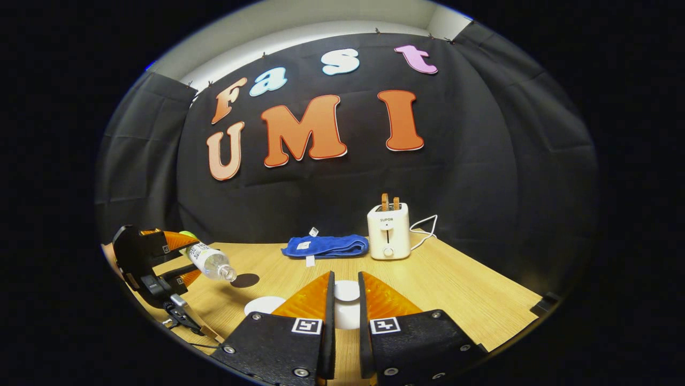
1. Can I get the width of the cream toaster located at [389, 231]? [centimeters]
I'd estimate 11.3 cm.
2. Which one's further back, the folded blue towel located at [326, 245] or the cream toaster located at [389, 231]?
The folded blue towel, by depth.
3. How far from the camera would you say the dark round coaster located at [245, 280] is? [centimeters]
Estimated at 36.7 cm.
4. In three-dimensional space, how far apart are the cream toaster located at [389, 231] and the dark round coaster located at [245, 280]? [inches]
It's about 16.8 in.
